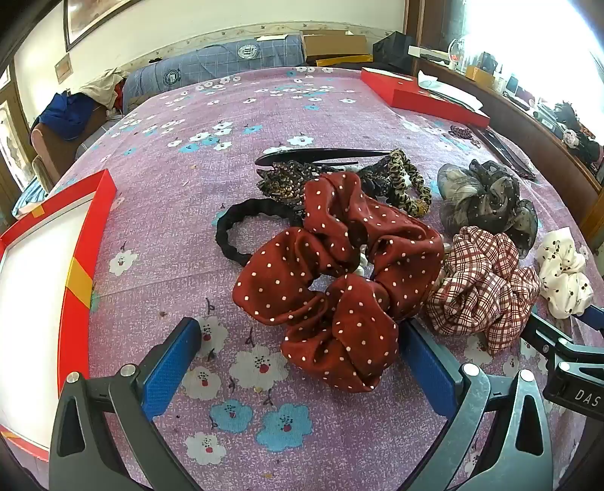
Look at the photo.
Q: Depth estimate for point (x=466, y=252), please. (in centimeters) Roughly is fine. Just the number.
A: 11
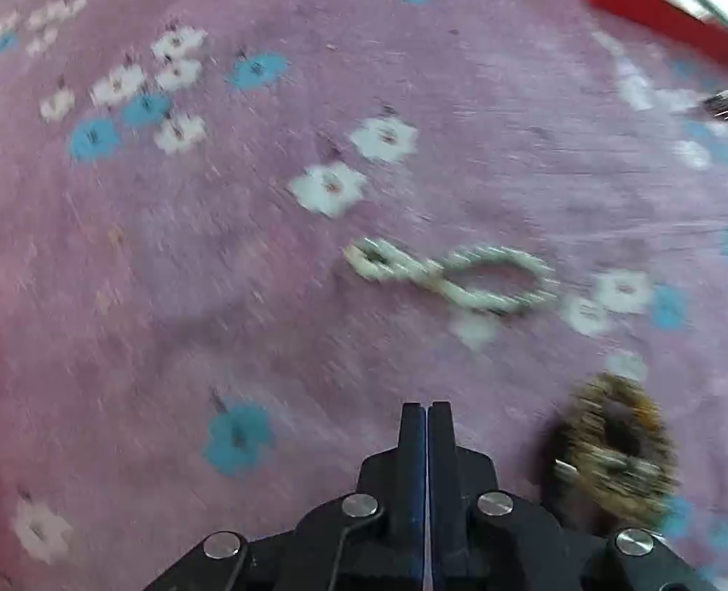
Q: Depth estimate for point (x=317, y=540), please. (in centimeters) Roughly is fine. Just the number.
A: 7
